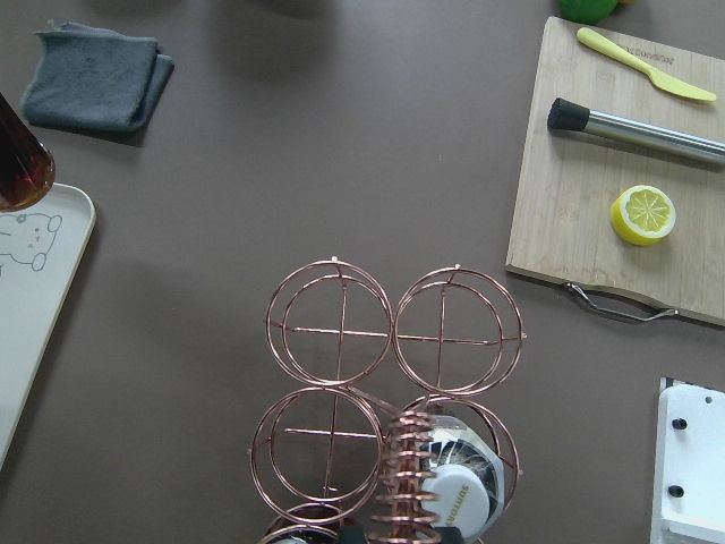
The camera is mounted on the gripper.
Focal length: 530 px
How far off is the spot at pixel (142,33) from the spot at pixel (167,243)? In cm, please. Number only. 26.3
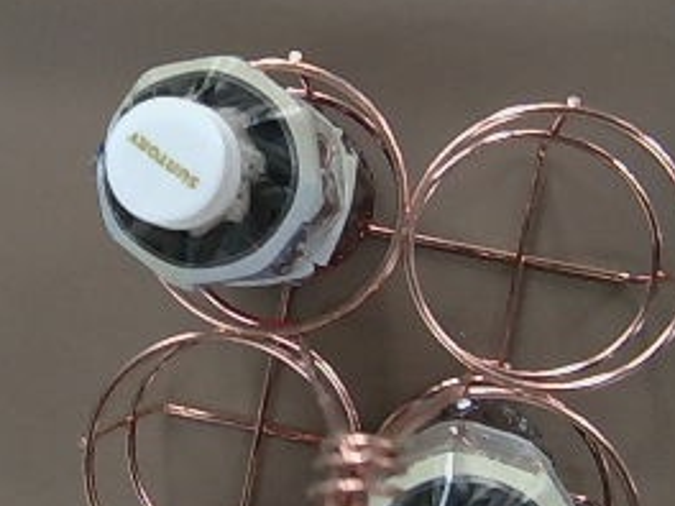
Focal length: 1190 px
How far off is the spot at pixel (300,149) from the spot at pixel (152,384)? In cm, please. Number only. 19.5
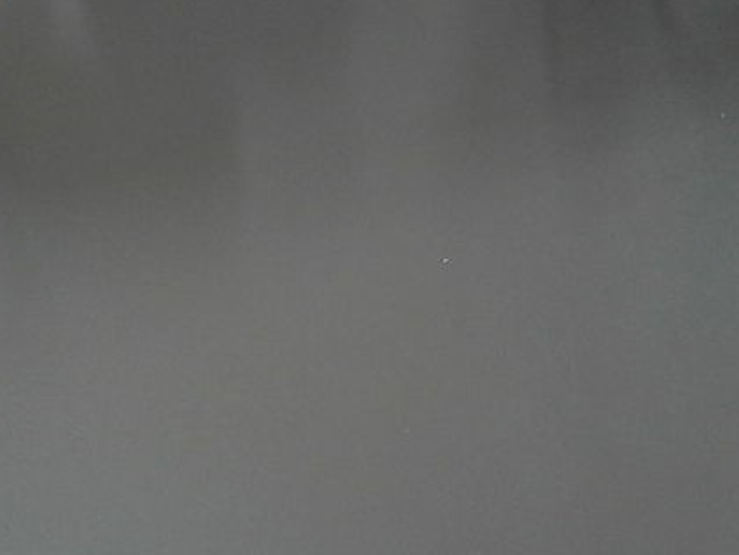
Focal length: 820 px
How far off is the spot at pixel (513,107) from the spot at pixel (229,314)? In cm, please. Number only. 14.9
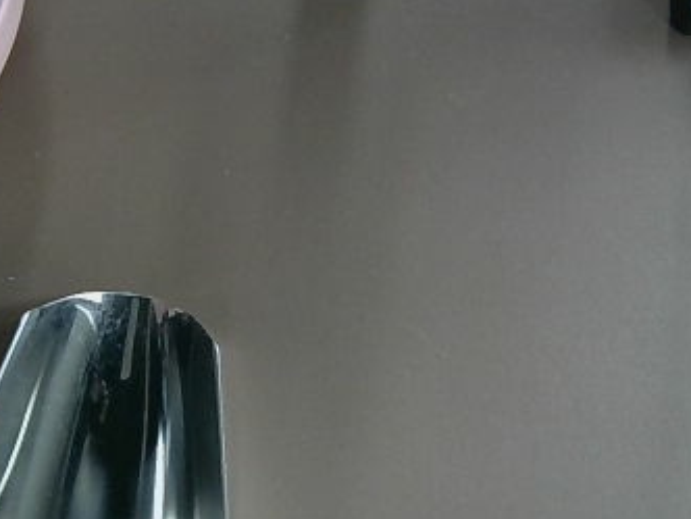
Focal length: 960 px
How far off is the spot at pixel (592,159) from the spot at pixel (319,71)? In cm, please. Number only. 10.8
